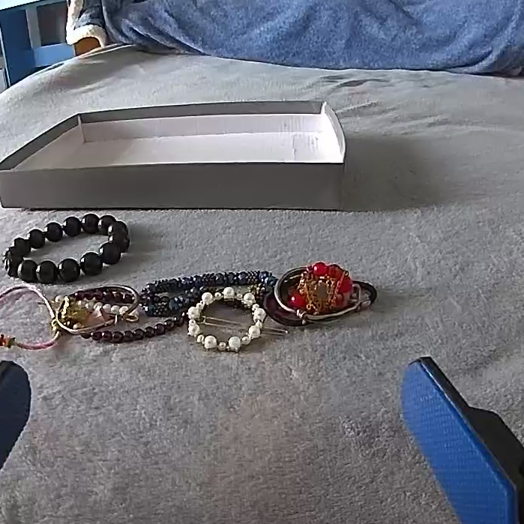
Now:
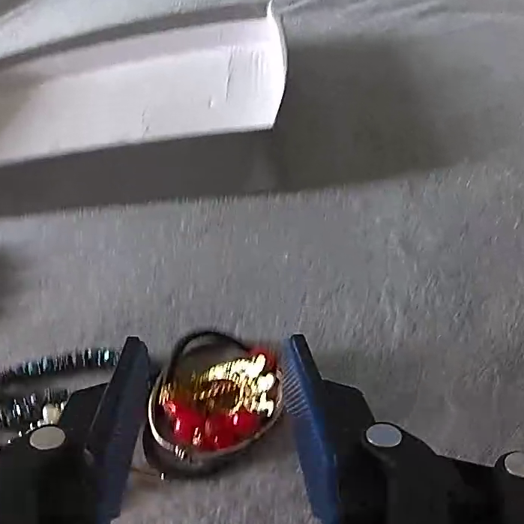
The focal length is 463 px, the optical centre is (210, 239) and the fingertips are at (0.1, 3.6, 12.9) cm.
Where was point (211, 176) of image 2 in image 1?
[295, 196]
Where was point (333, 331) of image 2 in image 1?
[380, 273]
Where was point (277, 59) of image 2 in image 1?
[331, 139]
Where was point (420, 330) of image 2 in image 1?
[433, 274]
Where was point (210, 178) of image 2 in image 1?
[294, 198]
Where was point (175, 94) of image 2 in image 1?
[254, 155]
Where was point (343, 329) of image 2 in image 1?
[386, 272]
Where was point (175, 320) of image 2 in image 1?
[280, 264]
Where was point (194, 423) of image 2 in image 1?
[306, 302]
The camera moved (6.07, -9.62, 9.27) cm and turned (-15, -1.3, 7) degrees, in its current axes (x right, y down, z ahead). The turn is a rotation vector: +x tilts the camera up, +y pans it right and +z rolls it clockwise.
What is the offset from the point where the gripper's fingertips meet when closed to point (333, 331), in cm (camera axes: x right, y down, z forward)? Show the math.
Same point in image 1: (380, 273)
Lens distortion: small
Corrected for the turn = (380, 273) rotated by (15, 1.3, -7) degrees = (391, 128)
Disparity in y = 128 - 331 = -203 px
Pixels from centre = 128 - 239 = -111 px
Depth = (focal length * move down - pixels from centre * move ahead) / disparity = (463 * (-9.62) - (-111) * 9.27) / (-203) = (-4454.06 - (-1028.97)) / (-203) = -3425.09 / (-203) = 16.9 cm
Right of the camera: about 4.6 cm
Down from the camera: about 3.5 cm
From the fingertips = (right, down, depth) - fingertips = (4.6, 3.5, 16.9) - (0.1, 3.6, 12.9) = (4.5, -0.1, 4.0) cm
Between the fingers? no
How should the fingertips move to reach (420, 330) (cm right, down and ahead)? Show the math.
Same point in image 1: (433, 274)
Lens distortion: large, but it has little effect on this depth
Corrected for the turn = (433, 274) rotated by (15, 1.3, -7) degrees = (446, 122)
Disparity in y = 122 - 330 = -208 px
Pixels from centre = 122 - 239 = -117 px
Depth = (focal length * move down - pixels from centre * move ahead) / disparity = (463 * (-9.62) - (-117) * 9.27) / (-208) = (-4454.06 - (-1084.59)) / (-208) = -3369.47 / (-208) = 16.2 cm
Right of the camera: about 8.0 cm
Down from the camera: about 3.5 cm
From the fingertips = (right, down, depth) - fingertips = (8.0, 3.5, 16.2) - (0.1, 3.6, 12.9) = (7.9, -0.1, 3.3) cm
Between the fingers? no
